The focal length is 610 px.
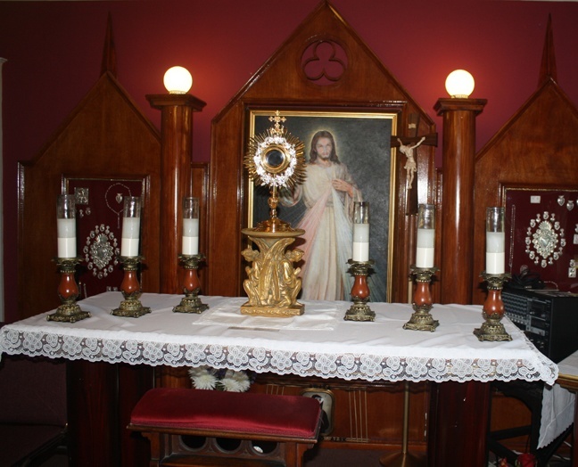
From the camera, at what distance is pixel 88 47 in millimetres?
4953

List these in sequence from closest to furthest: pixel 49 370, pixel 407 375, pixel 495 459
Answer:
pixel 407 375, pixel 49 370, pixel 495 459

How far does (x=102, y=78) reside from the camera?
181 inches

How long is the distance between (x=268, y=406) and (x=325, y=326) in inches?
18.5

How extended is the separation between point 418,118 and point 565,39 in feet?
4.46

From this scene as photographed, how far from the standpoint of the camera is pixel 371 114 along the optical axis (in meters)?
4.46

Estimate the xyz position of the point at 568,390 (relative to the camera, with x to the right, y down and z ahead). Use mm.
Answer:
(1551, 873, 3389)

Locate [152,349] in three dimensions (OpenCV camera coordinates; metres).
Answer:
(-0.63, 0.53, 2.81)

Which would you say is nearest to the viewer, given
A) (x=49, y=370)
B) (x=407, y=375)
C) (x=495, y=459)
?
(x=407, y=375)

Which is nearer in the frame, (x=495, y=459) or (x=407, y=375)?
(x=407, y=375)

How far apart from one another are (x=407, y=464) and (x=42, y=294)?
2.97 meters

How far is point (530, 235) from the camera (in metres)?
4.37

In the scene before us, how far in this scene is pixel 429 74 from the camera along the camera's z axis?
15.4ft

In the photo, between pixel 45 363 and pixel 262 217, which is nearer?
pixel 45 363

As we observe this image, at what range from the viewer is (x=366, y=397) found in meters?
4.42

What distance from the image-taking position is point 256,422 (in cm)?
270

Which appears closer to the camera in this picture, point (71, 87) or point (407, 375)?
point (407, 375)

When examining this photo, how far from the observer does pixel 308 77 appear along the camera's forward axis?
14.9 feet

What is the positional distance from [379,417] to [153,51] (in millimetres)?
3315

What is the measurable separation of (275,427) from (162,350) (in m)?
0.62

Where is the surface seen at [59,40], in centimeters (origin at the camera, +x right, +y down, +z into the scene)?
(-187, -157, 496)

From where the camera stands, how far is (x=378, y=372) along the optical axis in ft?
8.72

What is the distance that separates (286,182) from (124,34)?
2409 millimetres
